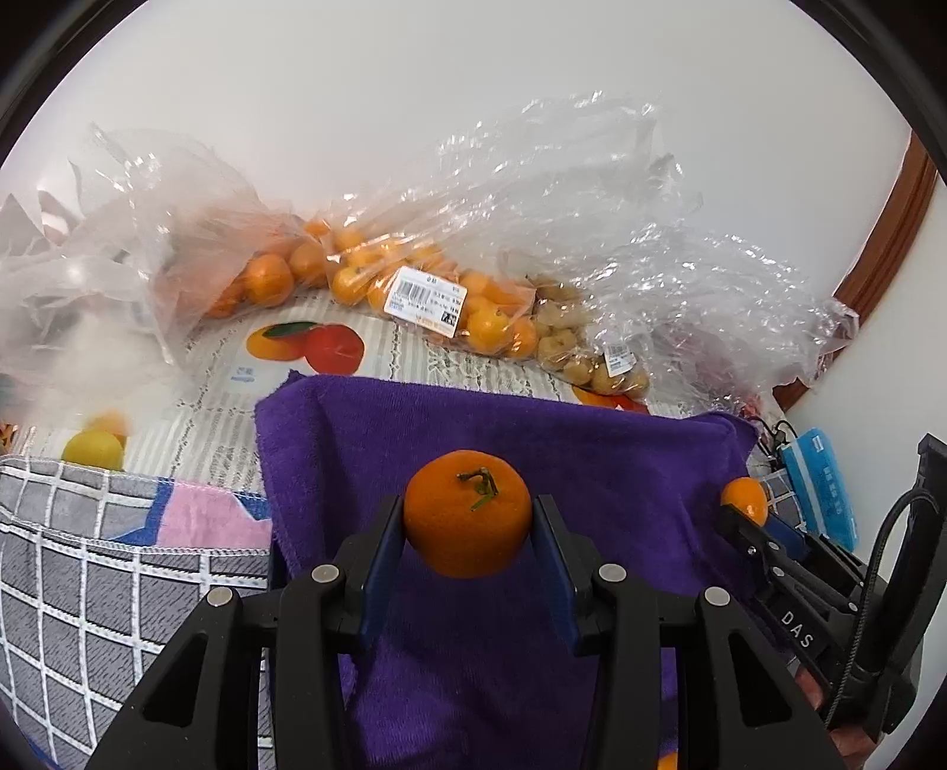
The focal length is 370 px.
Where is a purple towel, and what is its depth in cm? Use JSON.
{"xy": [468, 680], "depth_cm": 13.1}
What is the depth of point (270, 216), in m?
0.20
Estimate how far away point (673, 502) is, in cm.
22.8
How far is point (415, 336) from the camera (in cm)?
26.4
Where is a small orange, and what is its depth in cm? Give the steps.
Position in the image: (468, 512)
Edges: (403, 513), (531, 513)
Size in pixels = 531 − 403 = 128 px
Actual size ≈ 3.9 cm
Depth = focal length × actual size / size in pixels = 370 × 3.9 / 128 = 11.3 cm
